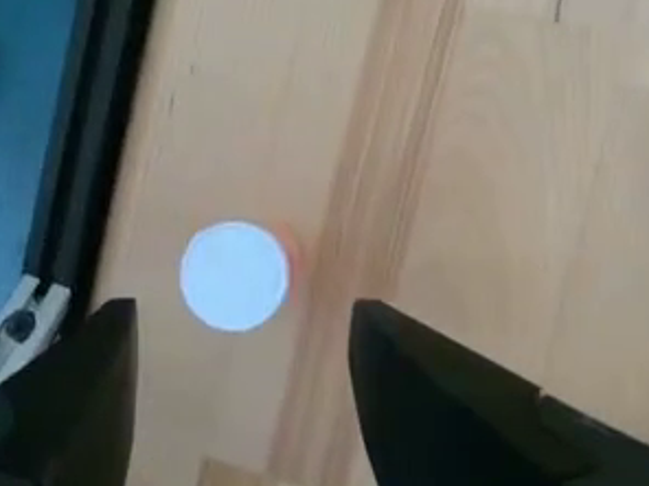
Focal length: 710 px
The white cap at (x=233, y=276) and the point at (x=437, y=25) are 4.2 inches apart.
The distance from the camera to the white cap at (x=233, y=276) is 6.7 inches.
The point at (x=268, y=156) has a depth from the camera of 9.0 inches.
The point at (x=183, y=471) and the point at (x=97, y=139) sit about 4.6 inches from each other.
Relative to the camera, the point at (x=53, y=303) sits at a depth of 9.2 inches.
From the viewpoint of this photo, the point at (x=437, y=25) is 8.7 inches away.
From the camera's viewpoint, the closer of the point at (x=457, y=425) and the point at (x=97, y=139) is the point at (x=457, y=425).
